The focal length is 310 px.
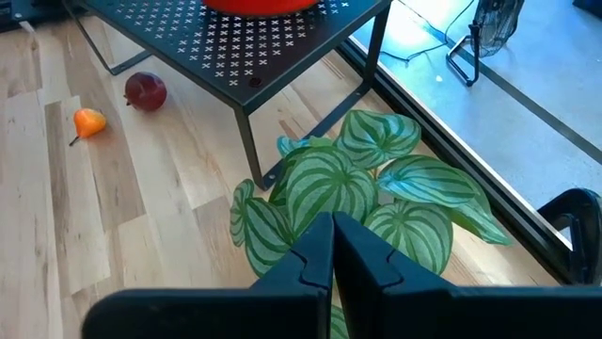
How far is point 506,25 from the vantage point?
160.5 cm

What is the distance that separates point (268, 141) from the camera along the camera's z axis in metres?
0.376

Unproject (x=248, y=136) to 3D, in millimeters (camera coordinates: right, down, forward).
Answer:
(-49, -28, 255)

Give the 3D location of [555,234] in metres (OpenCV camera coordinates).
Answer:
(0.237, 0.062, 0.290)

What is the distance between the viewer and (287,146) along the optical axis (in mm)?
249

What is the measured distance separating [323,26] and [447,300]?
277mm

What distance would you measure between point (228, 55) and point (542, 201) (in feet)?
4.866

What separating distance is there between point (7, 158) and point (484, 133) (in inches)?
65.41

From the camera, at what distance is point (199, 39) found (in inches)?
10.38

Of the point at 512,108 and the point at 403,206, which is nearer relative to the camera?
the point at 403,206

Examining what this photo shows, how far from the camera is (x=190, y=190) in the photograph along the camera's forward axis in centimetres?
33.8

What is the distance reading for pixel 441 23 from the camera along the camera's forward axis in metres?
1.998

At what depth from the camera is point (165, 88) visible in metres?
0.397

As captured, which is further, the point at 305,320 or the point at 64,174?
the point at 64,174

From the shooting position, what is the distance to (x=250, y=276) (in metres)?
0.287

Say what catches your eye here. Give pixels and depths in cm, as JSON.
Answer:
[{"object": "stand", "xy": [239, 52], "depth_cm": 25.3}, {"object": "dark red fruit", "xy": [146, 91], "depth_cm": 38.0}, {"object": "orange fruit", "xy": [88, 122], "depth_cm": 36.4}, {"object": "plant", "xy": [357, 192], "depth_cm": 18.3}]

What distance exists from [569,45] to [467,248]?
2296 mm

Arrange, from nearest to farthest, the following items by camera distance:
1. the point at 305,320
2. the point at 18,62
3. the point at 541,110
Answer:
1. the point at 305,320
2. the point at 18,62
3. the point at 541,110
